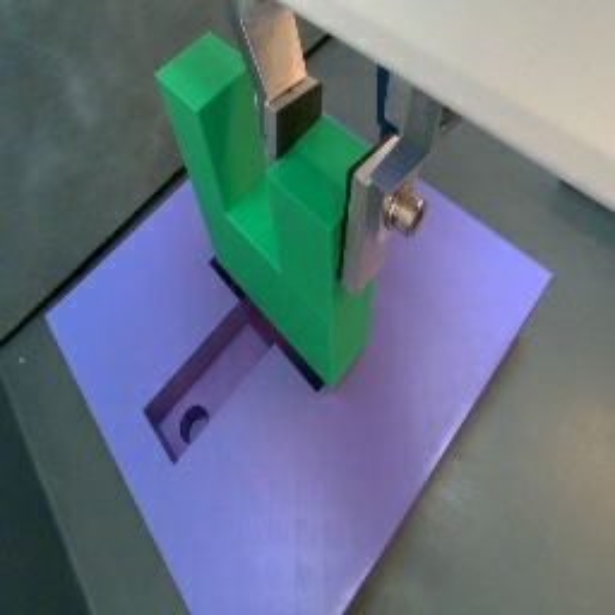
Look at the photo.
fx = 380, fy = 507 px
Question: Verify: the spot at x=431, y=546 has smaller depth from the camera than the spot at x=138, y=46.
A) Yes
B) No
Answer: A)

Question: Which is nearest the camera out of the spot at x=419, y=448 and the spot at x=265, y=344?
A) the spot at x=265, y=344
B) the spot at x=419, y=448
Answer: B)

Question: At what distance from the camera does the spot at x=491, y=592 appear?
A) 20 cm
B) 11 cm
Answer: A)

